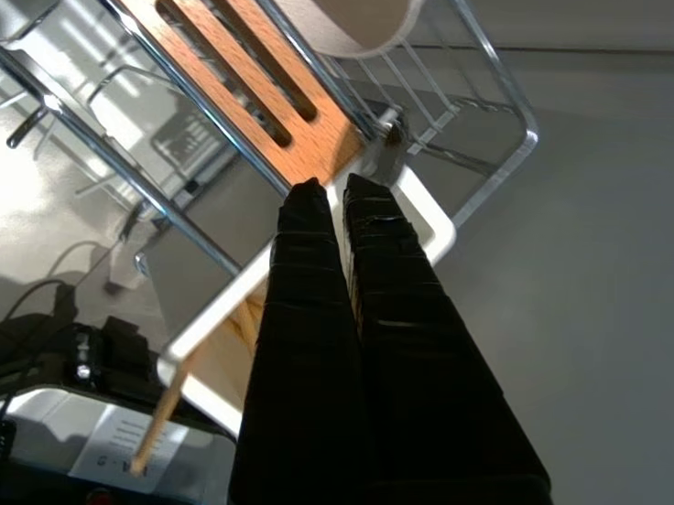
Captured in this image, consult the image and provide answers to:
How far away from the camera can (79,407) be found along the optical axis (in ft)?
2.003

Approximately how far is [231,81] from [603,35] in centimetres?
25.5

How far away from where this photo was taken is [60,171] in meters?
0.753

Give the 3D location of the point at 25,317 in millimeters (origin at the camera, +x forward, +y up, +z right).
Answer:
(795, -90, -432)

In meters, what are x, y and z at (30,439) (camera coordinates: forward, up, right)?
(0.600, -0.193, -0.318)

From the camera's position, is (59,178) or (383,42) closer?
(383,42)

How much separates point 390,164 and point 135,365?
54.0 cm

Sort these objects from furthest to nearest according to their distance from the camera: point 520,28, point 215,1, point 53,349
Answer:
point 53,349 > point 520,28 > point 215,1

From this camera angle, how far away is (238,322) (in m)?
0.323

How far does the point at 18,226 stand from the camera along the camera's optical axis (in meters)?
0.757

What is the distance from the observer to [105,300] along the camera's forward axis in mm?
830

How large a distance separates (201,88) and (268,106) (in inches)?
1.24

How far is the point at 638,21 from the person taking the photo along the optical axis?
36.0 centimetres

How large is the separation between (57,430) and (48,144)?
360 millimetres

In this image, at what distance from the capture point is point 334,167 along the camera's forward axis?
286 millimetres

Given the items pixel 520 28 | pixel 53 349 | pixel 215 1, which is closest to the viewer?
pixel 215 1

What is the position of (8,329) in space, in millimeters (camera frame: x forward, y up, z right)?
(790, -106, -452)

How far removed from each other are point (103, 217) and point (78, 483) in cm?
34.1

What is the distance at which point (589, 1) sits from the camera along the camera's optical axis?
37.5 cm

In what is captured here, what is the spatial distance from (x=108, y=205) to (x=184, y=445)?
0.340 meters

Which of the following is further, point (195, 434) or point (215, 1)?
point (195, 434)

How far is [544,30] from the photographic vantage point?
42.2cm
